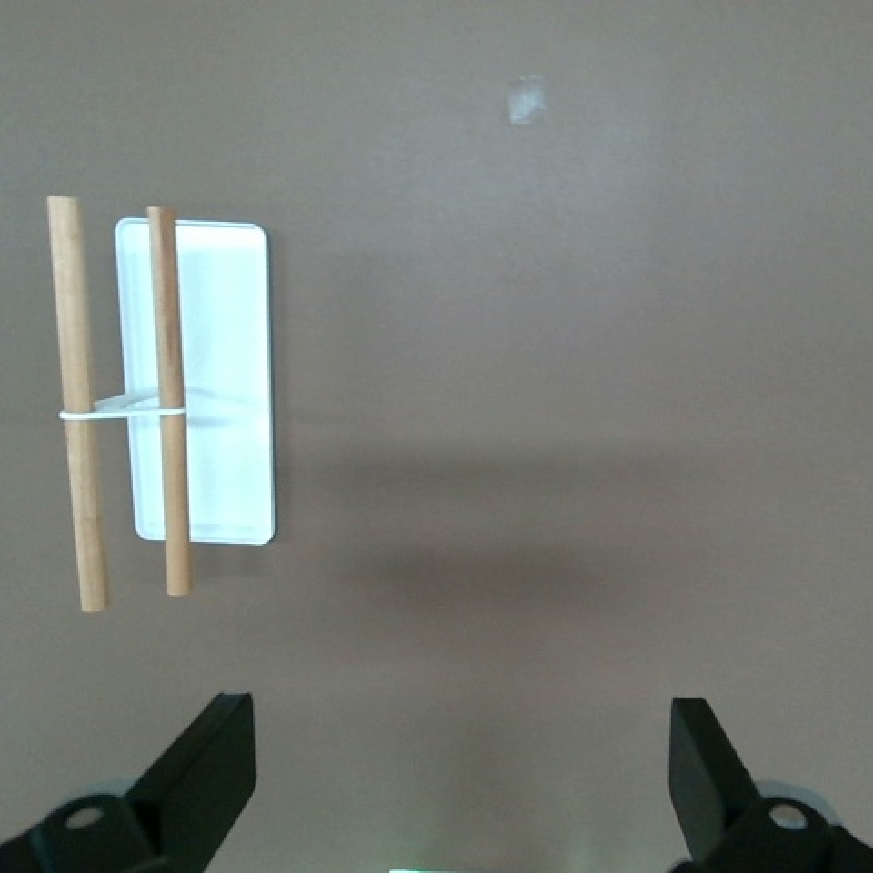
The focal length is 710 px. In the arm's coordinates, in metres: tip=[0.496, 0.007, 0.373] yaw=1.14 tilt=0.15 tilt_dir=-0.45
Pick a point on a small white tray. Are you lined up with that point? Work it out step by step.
Small white tray: pixel (222, 255)
Going straight down, the gripper lands at: (496, 408)
Offset right in the image: about -0.194 m
Offset up in the image: about 0.116 m
Image right, in the arm's axes = (cos(yaw), sin(yaw)) = (cos(1.14), sin(1.14)) = (0.418, 0.909)
Image up, in the arm's axes = (-sin(yaw), cos(yaw)) = (-0.909, 0.418)
Move = offset right * image right + offset up * image up = -0.194 * (0.418, 0.909) + 0.116 * (-0.909, 0.418) = (-0.187, -0.128) m
Target = tip + move = (0.496, 0.007) + (-0.187, -0.128) = (0.309, -0.121) m
Length of the move = sqrt((-0.187)^2 + (-0.128)^2) = 0.227 m
Lined up (within 0.02 m)? 0.227 >= 0.02, so no
